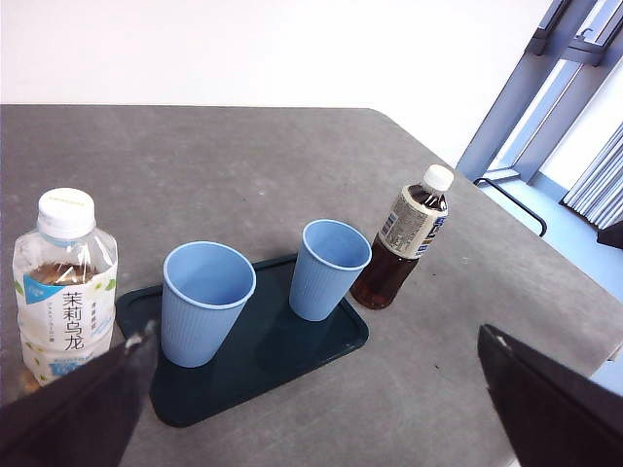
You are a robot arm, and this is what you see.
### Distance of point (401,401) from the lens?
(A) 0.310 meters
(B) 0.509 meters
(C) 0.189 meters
(B)

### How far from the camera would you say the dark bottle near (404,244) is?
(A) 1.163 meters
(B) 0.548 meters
(B)

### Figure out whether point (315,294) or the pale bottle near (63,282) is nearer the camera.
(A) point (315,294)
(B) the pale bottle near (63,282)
(B)

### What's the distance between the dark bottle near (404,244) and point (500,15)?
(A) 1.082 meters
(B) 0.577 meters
(A)

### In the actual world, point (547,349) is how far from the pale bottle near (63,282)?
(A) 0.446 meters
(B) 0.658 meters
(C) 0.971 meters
(B)

